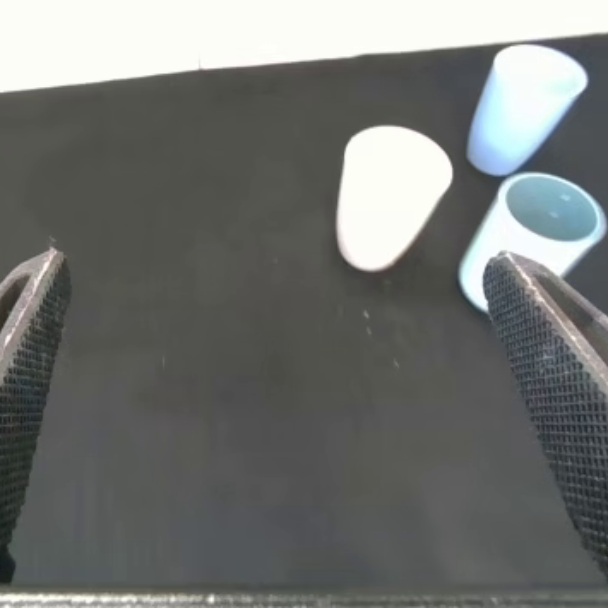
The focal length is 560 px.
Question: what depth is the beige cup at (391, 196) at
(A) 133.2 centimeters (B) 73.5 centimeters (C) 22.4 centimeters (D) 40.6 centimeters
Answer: D

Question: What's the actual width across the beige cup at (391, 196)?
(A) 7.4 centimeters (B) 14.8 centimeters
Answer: A

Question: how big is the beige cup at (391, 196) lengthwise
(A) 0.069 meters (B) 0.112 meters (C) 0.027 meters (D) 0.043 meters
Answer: B

